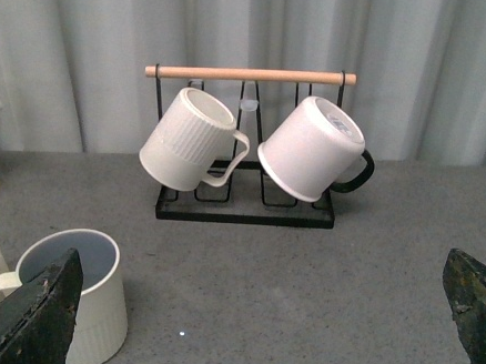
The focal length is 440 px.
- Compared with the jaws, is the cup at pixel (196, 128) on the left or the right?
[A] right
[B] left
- [B] left
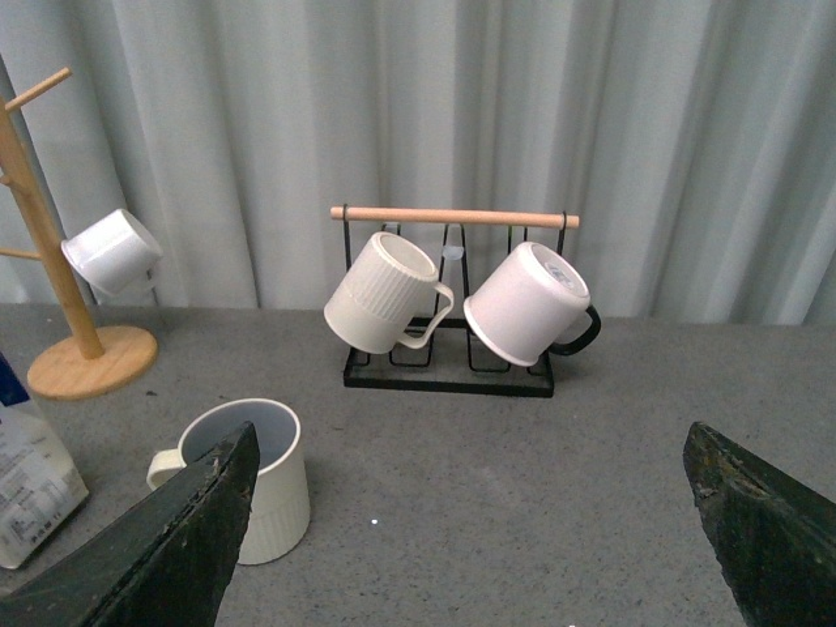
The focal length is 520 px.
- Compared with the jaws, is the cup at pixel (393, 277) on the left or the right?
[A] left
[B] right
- [A] left
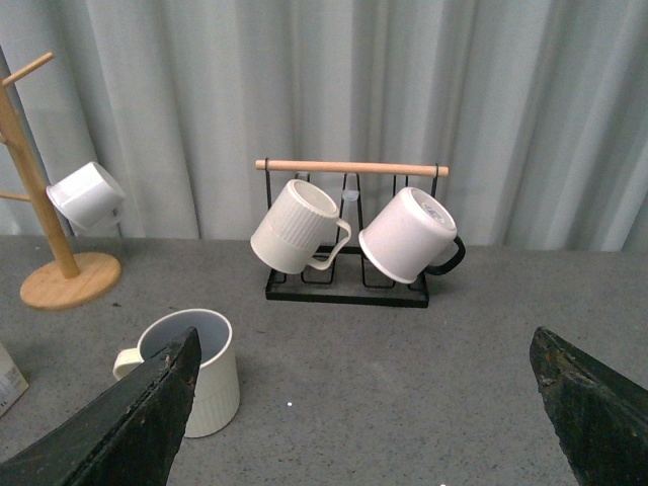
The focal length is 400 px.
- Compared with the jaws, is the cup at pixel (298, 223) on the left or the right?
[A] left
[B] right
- [A] left
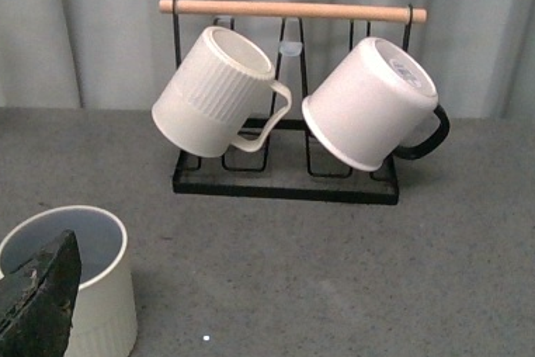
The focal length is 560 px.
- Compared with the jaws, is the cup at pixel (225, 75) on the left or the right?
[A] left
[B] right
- [A] left
